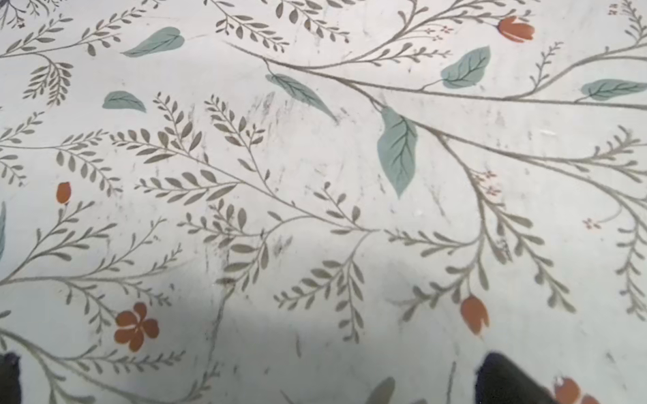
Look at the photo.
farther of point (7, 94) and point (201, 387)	point (7, 94)
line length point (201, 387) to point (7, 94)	16.5 centimetres
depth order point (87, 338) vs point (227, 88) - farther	point (227, 88)
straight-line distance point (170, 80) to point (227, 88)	2.9 centimetres
